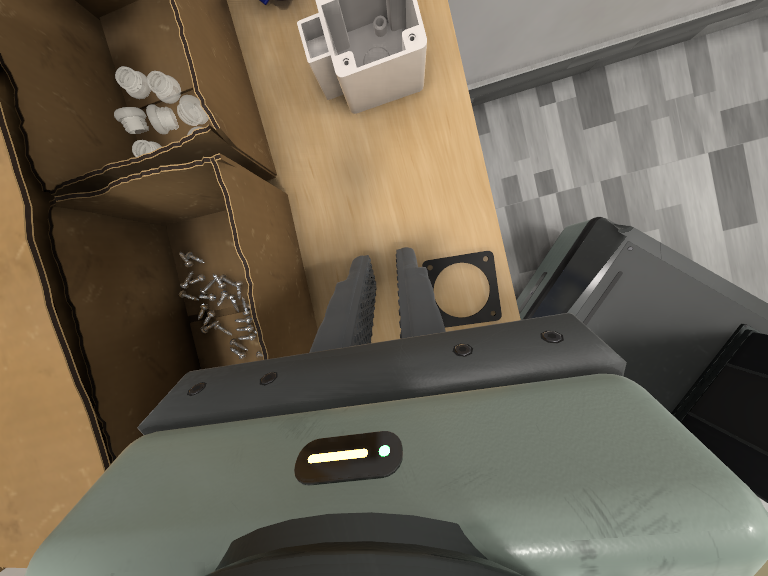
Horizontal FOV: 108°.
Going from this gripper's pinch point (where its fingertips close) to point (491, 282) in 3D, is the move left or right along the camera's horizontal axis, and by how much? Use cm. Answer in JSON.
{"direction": "right", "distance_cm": 7.4}

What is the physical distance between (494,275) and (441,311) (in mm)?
45

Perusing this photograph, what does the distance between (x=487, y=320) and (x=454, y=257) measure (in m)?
0.051

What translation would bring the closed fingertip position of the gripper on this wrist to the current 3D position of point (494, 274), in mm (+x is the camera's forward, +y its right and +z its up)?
(10, 76, -4)

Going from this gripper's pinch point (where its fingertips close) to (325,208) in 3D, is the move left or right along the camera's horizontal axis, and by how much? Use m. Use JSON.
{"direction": "left", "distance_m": 0.044}

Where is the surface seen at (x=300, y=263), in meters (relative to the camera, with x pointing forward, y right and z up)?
(0.204, -0.061, 0.018)

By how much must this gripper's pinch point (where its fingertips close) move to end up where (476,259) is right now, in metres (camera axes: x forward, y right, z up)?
(0.010, 0.064, 0.007)

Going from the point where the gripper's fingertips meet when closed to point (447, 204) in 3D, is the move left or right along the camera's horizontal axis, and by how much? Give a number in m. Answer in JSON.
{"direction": "right", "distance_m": 0.043}

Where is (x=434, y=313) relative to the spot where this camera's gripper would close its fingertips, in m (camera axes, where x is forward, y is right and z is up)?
(-0.082, 0.017, -0.022)

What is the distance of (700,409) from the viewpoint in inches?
23.86

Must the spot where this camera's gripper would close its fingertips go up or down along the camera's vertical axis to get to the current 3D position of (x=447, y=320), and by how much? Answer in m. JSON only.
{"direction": "down", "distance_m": 0.036}

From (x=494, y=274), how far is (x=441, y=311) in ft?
0.148

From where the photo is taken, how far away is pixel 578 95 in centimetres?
85.9

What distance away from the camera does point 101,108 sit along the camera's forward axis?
0.630 feet

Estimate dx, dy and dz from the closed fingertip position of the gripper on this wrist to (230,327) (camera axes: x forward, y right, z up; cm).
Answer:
(3.0, -12.0, -4.4)

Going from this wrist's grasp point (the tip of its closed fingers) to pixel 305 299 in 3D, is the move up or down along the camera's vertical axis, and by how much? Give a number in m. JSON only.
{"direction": "down", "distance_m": 0.021}

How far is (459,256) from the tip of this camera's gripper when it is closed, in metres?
0.054

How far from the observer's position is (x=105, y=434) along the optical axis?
151mm

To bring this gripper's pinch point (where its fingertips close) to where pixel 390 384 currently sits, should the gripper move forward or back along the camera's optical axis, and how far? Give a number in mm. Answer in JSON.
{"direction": "back", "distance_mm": 123}

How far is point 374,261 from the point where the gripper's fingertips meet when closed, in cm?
2.1
